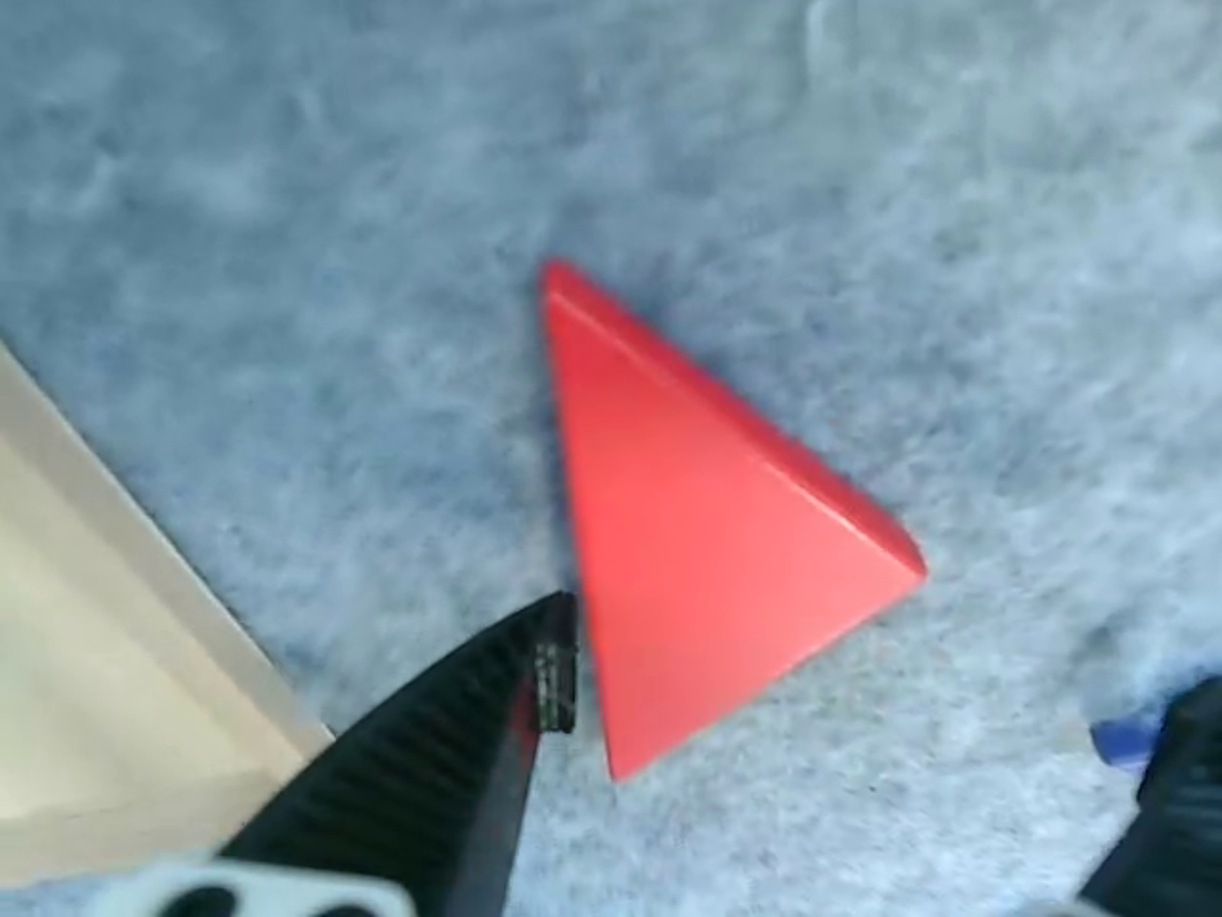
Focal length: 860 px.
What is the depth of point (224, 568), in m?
0.134
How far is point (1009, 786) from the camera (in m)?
0.170
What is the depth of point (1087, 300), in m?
0.105
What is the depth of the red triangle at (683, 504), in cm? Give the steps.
Physical size ~ 3.8 cm
Opposite edges: (574, 522), (843, 480)
Size in the image = sqrt((843 - 574)**2 + (522 - 480)**2) = 272 px
Depth = focal length * physical size / size in the image = 860 * 3.8 / 272 = 12.0 cm
